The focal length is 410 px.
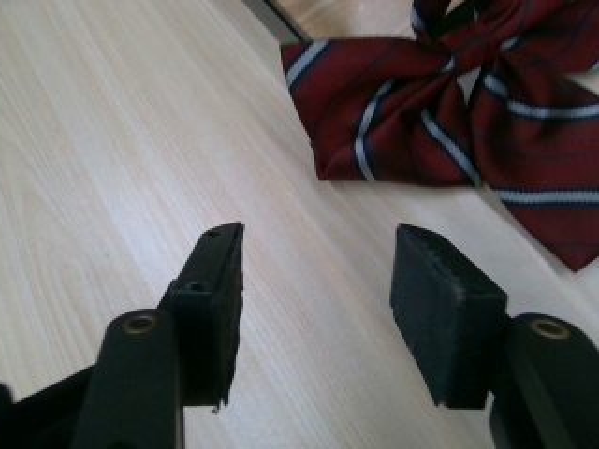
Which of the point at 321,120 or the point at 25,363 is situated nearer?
the point at 321,120

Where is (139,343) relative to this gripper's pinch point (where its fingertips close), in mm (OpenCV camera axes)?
(-28, 10, -50)

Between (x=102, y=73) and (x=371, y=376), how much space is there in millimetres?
212

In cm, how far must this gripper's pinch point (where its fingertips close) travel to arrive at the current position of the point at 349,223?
7.2

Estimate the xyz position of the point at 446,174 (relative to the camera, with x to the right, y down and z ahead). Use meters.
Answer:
(0.060, -0.020, 0.170)

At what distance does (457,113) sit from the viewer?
0.162m

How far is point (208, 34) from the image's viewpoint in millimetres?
215

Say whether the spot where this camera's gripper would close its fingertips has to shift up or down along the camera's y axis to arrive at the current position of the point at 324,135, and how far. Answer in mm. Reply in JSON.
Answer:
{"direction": "up", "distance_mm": 45}

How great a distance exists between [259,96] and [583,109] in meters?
0.140

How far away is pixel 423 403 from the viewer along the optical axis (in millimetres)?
161

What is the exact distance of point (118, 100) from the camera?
217mm

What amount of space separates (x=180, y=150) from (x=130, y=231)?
1.89 inches

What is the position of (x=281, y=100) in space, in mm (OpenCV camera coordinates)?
(-9, -61, 200)

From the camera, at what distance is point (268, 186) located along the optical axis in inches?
7.56

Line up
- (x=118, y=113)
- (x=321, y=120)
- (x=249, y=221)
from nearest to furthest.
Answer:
(x=321, y=120) < (x=249, y=221) < (x=118, y=113)

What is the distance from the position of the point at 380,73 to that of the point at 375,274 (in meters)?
0.080

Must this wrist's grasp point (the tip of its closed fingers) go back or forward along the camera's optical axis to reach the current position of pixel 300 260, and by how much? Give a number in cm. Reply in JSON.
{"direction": "forward", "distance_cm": 6.9}

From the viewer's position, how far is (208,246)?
9.0cm

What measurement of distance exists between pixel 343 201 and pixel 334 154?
0.025 meters

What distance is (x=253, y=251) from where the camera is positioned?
0.612 ft

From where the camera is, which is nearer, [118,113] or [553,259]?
[553,259]

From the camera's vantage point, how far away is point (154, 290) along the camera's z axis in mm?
191

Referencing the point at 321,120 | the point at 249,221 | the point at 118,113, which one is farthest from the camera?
the point at 118,113

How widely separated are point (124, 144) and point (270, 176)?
83mm

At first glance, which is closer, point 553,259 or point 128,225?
point 553,259

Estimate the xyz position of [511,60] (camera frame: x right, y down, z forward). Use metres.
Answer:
(0.078, -0.061, 0.154)

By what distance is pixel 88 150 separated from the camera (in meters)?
0.214
